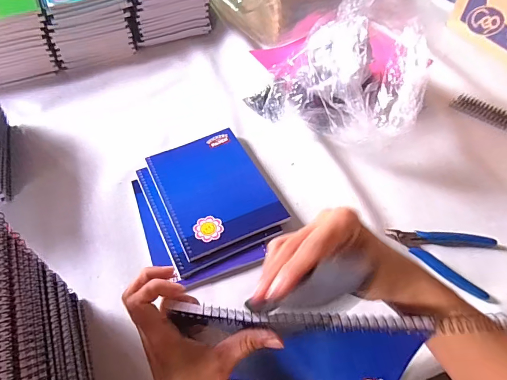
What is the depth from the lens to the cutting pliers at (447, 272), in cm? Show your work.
Edge pixels: (384, 232), (500, 248)
Physical size across the line of sight ≈ 14.5 cm
Apparent size = √((500 − 384)² + (248 − 232)²) = 117 px
Focal length ≈ 360 px
Distance from the camera = focal length × physical size ÷ apparent size = 360 × 14.5 ÷ 117 = 44.6 cm
